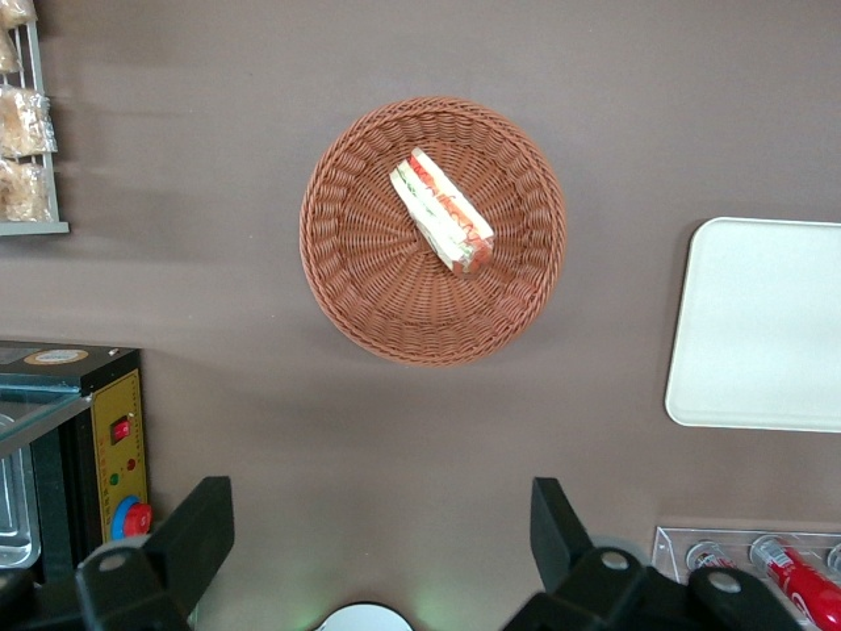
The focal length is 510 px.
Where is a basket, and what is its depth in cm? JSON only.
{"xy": [343, 263], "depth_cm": 60.9}
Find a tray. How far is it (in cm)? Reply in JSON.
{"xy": [762, 330], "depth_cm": 63.7}
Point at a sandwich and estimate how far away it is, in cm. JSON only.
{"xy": [440, 212], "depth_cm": 51.2}
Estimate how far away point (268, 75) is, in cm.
57.6
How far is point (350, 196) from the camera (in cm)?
59.3
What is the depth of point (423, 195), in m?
0.530
